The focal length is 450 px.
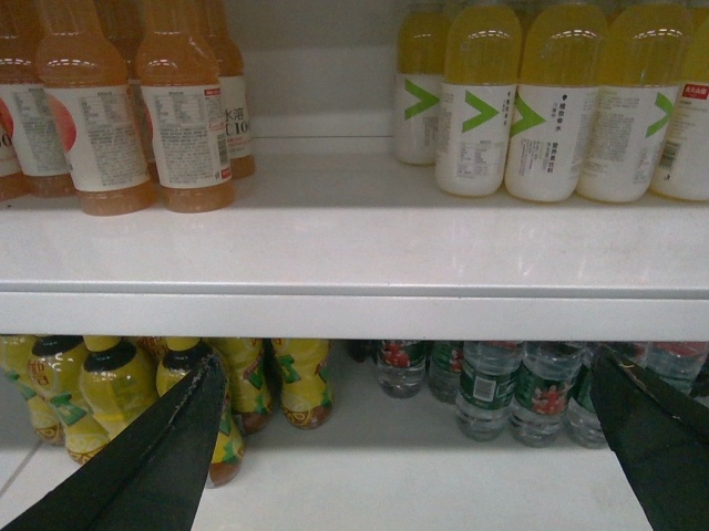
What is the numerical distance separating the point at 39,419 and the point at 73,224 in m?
0.291

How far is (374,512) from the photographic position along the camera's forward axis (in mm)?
475

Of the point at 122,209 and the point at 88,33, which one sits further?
the point at 122,209

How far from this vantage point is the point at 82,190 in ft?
1.254

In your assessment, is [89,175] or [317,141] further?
[317,141]

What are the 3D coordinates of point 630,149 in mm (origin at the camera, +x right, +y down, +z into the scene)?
(229, -109, 381)

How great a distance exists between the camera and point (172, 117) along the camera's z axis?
361 millimetres

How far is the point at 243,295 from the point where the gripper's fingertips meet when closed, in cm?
20.5

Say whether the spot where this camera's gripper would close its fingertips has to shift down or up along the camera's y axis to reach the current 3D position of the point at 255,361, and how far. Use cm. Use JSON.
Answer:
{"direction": "down", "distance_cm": 7.4}

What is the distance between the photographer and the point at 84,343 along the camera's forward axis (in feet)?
1.485

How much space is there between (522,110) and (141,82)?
1.045ft

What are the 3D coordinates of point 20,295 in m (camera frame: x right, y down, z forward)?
(-0.220, 0.013, 0.285)

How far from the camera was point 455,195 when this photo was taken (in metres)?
0.432

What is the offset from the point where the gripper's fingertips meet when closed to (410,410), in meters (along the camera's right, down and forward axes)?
(0.053, 0.158, 0.498)

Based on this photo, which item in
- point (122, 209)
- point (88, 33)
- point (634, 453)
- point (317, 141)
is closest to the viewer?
point (634, 453)

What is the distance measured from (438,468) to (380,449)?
7.2 cm

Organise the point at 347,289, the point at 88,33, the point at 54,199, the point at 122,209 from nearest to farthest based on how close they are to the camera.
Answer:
the point at 347,289, the point at 88,33, the point at 122,209, the point at 54,199

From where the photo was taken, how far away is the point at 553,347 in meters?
0.470

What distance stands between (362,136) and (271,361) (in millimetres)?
305

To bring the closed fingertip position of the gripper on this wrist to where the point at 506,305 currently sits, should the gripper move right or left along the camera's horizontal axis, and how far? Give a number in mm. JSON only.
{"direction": "right", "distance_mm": 82}

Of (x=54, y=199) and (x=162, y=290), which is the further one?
(x=54, y=199)

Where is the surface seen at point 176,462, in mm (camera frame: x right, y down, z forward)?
(-32, 32, 77)

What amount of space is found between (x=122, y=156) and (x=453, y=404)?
19.03 inches

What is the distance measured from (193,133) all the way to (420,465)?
1.410ft

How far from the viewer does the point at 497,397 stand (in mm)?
507

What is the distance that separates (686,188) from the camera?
40.9cm

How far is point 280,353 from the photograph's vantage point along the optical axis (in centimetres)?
50.0
